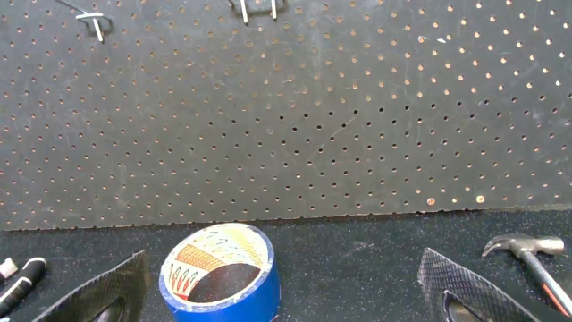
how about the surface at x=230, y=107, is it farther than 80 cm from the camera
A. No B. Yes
A.
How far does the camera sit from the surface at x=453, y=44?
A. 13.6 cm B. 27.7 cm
B.
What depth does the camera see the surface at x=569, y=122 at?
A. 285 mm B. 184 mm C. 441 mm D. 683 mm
A.
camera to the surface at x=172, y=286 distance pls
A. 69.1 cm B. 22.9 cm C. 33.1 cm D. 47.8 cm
B.
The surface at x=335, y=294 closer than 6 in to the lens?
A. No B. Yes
A.
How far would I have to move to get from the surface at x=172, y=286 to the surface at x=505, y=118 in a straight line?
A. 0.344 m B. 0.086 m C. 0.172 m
A.
